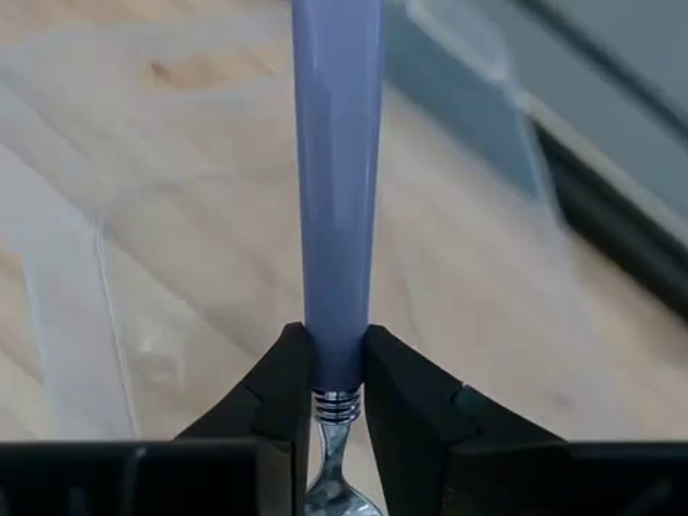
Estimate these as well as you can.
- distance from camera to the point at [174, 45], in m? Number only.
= 0.201
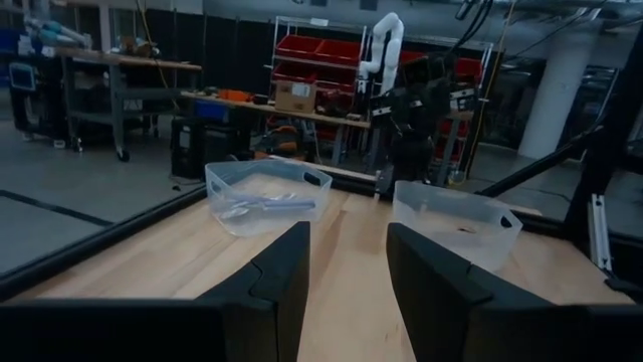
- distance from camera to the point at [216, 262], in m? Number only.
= 0.417
